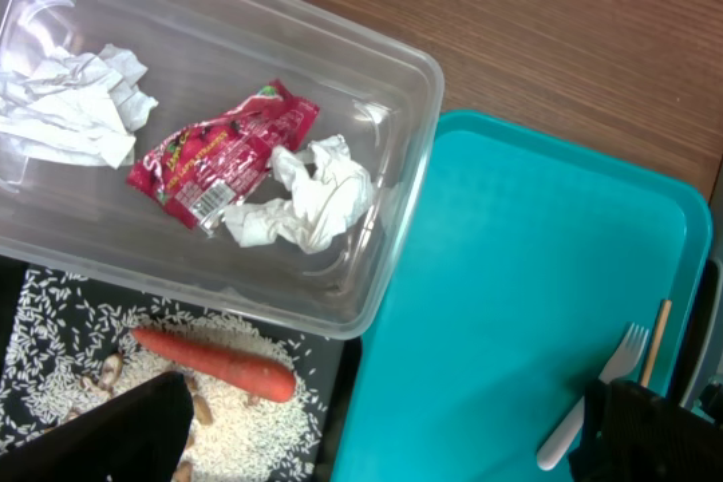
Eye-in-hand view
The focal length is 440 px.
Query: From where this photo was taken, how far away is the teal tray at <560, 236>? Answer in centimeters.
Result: Roughly 40.1 cm from the viewpoint.
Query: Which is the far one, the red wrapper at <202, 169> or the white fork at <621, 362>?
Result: The farther one is the white fork.
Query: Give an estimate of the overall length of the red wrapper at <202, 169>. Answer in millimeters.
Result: Around 122 mm, longest side.
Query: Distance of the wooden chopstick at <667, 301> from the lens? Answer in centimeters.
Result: Approximately 42.0 cm.
